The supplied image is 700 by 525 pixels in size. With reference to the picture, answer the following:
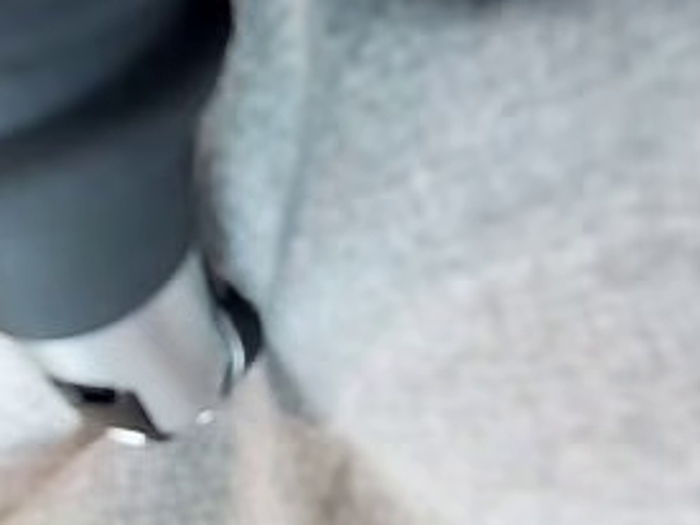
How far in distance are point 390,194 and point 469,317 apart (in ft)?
0.052

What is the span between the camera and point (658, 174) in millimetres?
75

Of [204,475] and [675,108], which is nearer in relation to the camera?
[675,108]

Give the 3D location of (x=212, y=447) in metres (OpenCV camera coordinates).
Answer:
(-0.018, 0.024, 0.100)

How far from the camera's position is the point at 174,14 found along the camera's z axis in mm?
67

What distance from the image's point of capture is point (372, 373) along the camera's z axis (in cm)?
9.0

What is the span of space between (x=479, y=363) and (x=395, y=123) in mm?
27

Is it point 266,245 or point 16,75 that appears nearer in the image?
point 16,75

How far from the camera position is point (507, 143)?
0.266 ft

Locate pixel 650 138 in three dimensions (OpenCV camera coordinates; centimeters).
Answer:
(2.7, -1.1, 7.5)

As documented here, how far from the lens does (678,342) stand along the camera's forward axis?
0.242ft

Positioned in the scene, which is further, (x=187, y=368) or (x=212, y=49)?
(x=187, y=368)

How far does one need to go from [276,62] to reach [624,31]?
0.036m

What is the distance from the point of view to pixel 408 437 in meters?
0.088

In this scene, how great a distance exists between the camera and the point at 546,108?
0.261 feet

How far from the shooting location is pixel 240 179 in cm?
9.2

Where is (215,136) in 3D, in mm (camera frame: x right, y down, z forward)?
(-16, -15, 90)

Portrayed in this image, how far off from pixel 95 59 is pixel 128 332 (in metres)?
0.032

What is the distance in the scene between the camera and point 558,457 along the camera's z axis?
0.078 metres

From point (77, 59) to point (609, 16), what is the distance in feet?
0.164

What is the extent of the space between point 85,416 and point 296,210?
0.038 m
